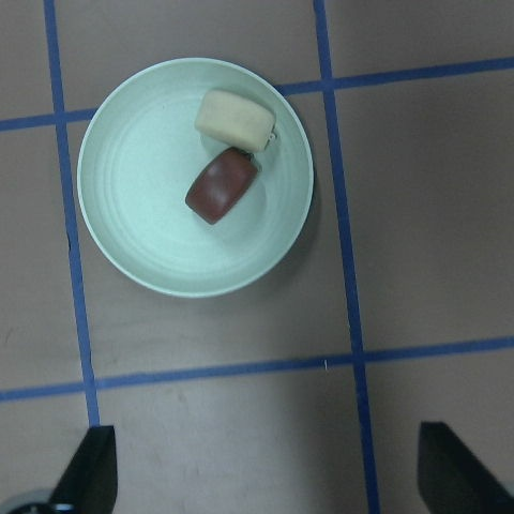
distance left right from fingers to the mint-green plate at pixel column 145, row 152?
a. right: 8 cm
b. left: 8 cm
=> b
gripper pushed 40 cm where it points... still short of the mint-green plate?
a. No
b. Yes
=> a
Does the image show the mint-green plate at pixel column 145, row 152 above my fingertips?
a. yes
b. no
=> a
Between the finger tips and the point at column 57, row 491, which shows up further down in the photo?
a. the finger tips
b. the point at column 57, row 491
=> b
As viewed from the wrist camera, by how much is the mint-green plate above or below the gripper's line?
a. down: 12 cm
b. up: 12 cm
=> b
